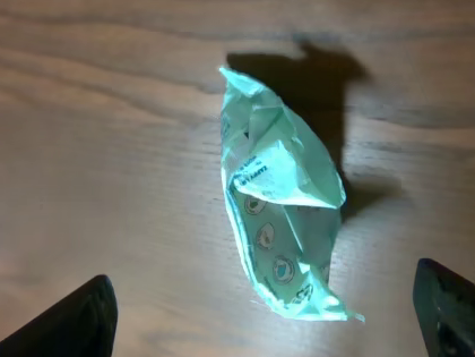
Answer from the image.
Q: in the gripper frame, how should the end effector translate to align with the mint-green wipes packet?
The move is 10 millimeters right and 12 millimeters up.

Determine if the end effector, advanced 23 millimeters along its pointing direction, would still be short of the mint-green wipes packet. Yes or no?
Yes

